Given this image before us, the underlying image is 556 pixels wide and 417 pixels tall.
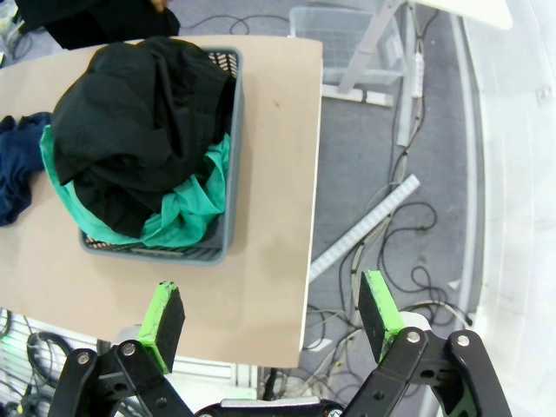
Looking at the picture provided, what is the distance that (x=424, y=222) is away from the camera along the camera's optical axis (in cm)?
144.0

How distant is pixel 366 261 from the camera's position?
1434mm

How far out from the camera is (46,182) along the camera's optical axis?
0.518 metres

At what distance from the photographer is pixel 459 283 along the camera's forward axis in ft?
4.671

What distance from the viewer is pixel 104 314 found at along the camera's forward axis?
51.3cm

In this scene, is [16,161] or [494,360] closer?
[16,161]

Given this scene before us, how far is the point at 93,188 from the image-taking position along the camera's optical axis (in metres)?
0.344

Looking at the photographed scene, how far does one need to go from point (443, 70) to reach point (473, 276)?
111.4 centimetres

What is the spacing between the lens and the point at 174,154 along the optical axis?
13.44 inches

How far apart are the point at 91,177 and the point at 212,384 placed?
53.6 centimetres

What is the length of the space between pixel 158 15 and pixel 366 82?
105.7 cm

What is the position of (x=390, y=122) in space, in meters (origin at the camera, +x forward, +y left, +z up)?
(1.448, -0.554, 0.463)

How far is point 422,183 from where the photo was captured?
1.444m

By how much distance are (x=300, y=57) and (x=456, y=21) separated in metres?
1.626

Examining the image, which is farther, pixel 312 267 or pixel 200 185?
pixel 312 267

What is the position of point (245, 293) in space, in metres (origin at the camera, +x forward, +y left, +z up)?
(0.513, 0.054, -0.127)

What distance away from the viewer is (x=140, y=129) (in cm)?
29.3

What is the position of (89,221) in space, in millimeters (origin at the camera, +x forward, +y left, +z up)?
(371, 253, -6)

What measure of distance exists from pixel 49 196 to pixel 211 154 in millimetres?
396

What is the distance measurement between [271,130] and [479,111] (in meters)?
1.450

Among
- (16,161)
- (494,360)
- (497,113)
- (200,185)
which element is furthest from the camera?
(497,113)

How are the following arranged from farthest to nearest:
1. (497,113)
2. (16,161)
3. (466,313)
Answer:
1. (466,313)
2. (497,113)
3. (16,161)
